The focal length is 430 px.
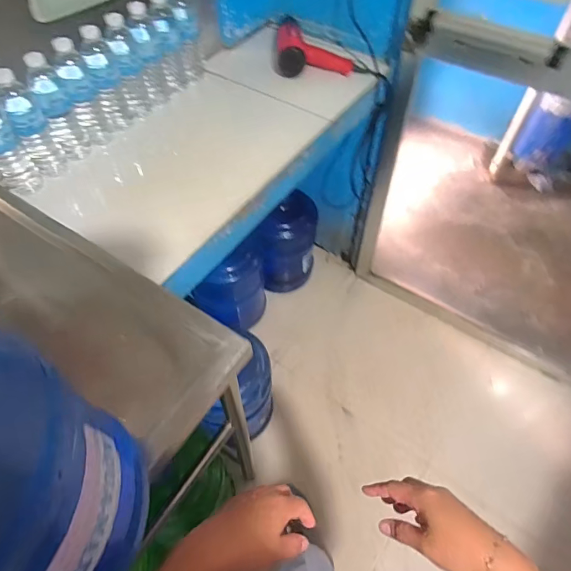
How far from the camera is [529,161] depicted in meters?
1.96

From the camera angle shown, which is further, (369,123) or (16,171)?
(369,123)

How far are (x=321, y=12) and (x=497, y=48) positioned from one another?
463 mm

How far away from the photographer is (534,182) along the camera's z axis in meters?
2.11

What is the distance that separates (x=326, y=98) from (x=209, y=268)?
59.5cm

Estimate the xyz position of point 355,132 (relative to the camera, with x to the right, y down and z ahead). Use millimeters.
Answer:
(219, -478, 1335)

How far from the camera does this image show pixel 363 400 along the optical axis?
4.847 ft

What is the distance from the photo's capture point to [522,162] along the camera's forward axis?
1993 mm

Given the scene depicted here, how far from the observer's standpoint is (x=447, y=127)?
2.33m

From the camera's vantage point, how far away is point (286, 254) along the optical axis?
1570 mm

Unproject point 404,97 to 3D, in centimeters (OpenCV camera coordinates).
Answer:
(31.2, -49.5, 112.2)

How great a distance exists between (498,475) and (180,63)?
152.1 centimetres

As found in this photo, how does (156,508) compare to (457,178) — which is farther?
(457,178)

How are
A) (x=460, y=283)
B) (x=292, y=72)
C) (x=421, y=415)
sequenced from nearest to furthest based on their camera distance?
(x=292, y=72), (x=421, y=415), (x=460, y=283)

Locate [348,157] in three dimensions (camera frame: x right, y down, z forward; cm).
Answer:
(20.6, -41.8, 140.0)

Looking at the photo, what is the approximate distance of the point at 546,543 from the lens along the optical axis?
129.9 centimetres

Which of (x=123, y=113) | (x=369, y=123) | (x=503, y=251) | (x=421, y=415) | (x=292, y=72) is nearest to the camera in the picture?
(x=123, y=113)

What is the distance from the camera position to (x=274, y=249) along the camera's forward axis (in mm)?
1506

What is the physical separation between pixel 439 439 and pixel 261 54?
1.30 m

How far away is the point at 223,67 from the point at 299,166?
0.39 m

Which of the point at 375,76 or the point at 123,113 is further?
the point at 375,76

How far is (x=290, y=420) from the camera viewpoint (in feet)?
4.72

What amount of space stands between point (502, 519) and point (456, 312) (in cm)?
70.4
